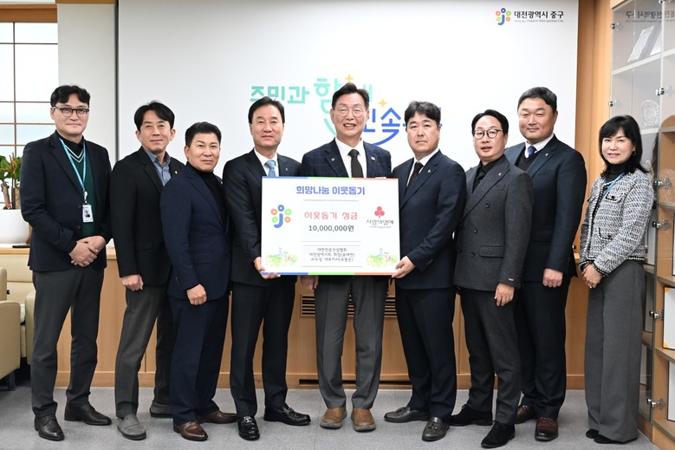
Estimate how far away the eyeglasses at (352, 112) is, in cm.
356.1
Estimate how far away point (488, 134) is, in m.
3.438
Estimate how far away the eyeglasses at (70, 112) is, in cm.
366.0
